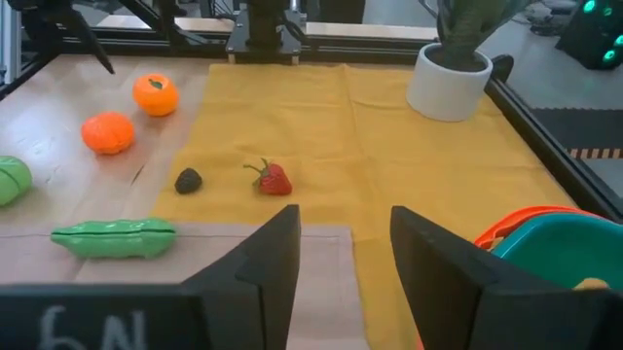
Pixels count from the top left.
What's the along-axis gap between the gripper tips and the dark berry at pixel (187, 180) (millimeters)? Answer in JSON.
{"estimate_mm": 204}

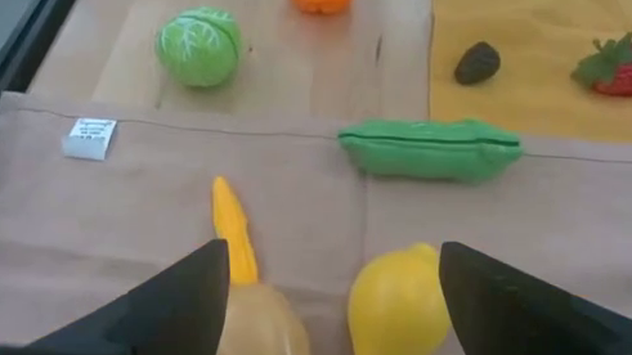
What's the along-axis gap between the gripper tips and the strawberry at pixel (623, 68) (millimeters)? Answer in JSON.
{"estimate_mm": 165}

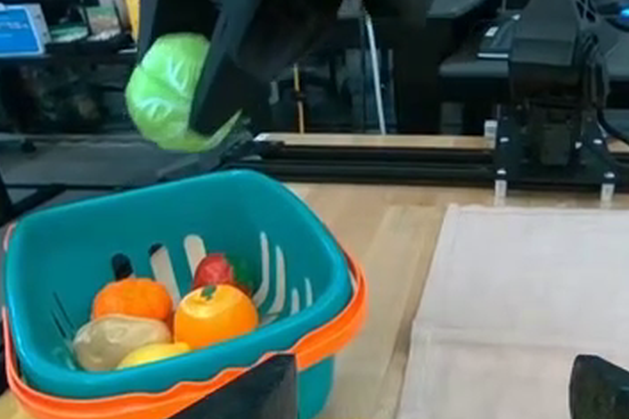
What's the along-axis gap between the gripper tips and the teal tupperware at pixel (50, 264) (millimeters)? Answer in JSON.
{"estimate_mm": 253}

